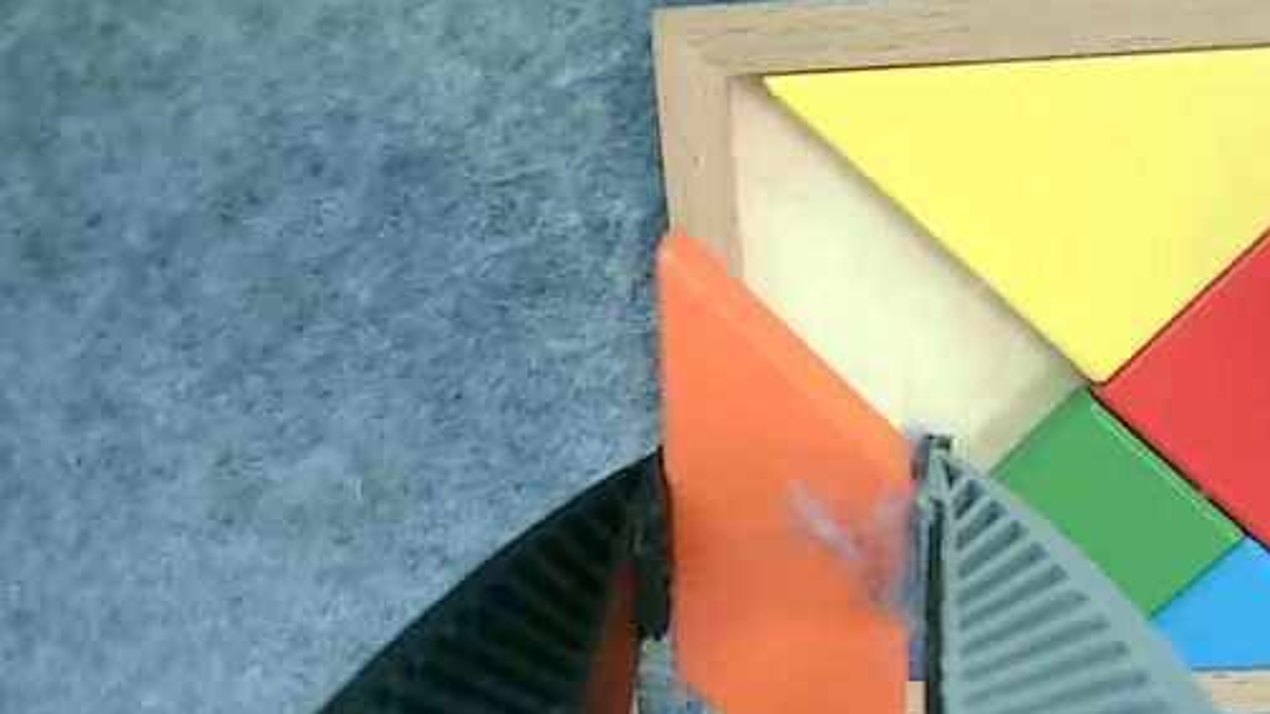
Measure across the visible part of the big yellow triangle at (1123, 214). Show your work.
Physical size ≈ 4.4 cm
Edges: (1114, 55), (1131, 355)
Apparent size = √((1131 − 1114)² + (355 − 55)²) = 300 px
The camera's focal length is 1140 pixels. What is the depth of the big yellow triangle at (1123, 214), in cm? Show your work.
Depth = focal length × physical size / apparent size = 1140 × 4.4 / 300 = 16.7 cm
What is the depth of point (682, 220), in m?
0.169
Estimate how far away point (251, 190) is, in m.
0.178
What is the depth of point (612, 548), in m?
0.115
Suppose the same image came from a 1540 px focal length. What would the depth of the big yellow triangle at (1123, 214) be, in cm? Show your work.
Depth = focal length × physical size / apparent size = 1540 × 4.4 / 300 = 22.6 cm
